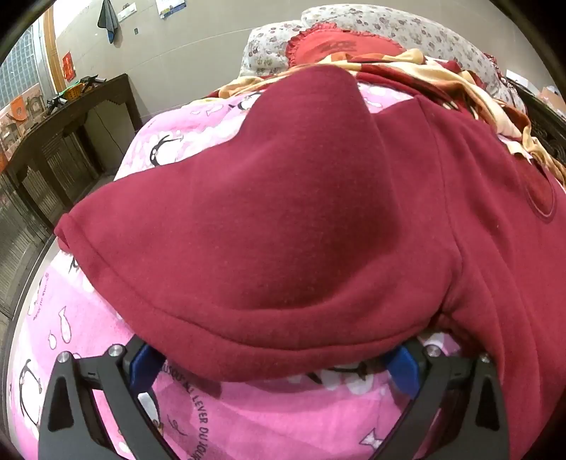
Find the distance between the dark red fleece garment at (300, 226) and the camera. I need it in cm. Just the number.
7.0

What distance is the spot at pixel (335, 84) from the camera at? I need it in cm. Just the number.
7.1

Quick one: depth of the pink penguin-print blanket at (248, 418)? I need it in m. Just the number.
0.072

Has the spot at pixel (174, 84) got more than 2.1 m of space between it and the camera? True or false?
false

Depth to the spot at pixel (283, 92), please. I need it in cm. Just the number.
7.7

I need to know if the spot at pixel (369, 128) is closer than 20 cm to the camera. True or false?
true

